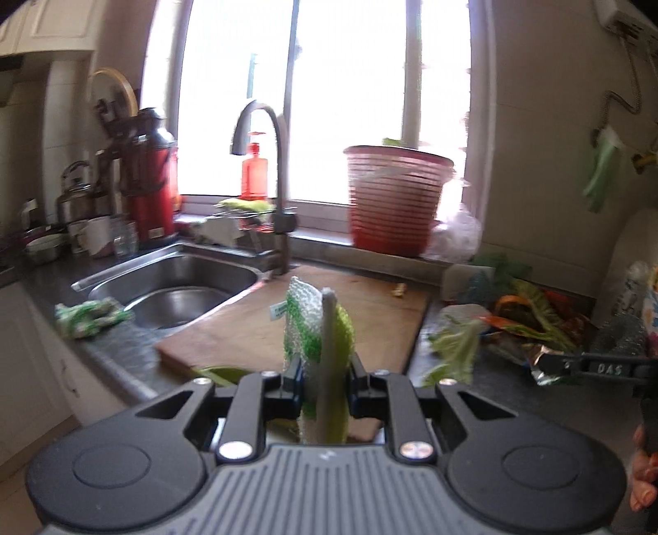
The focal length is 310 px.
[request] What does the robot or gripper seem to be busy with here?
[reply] Tidying up kitchen scraps
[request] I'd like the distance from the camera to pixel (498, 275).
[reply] 0.532m
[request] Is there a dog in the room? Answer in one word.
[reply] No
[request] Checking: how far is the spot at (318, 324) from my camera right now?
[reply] 0.119m
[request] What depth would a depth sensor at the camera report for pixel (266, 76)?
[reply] 0.752m
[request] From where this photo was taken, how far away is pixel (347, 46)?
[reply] 0.641m
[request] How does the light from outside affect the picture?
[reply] The window is overexposed and bright, leaving the rest of the kitchen hazy and dimmer.
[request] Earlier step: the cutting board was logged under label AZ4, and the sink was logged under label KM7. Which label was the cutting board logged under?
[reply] AZ4
